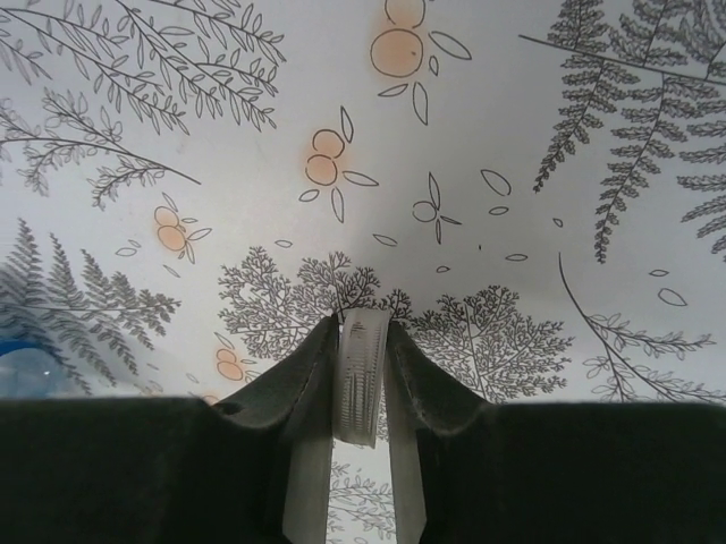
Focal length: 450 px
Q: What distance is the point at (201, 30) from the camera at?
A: approximately 115 millimeters
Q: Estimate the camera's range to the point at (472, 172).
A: approximately 118 millimeters
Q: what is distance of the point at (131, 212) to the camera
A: approximately 150 millimeters
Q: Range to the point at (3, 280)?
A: approximately 183 millimeters
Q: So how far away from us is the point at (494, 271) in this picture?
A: approximately 131 millimeters
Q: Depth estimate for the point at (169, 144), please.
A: approximately 134 millimeters
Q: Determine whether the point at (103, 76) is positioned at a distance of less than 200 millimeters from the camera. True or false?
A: true
